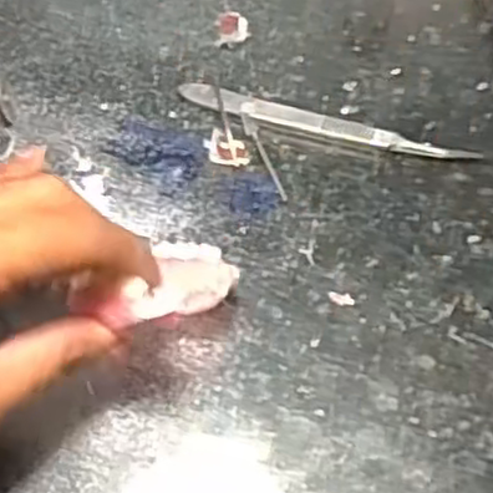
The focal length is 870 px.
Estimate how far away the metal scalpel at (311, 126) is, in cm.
39.7
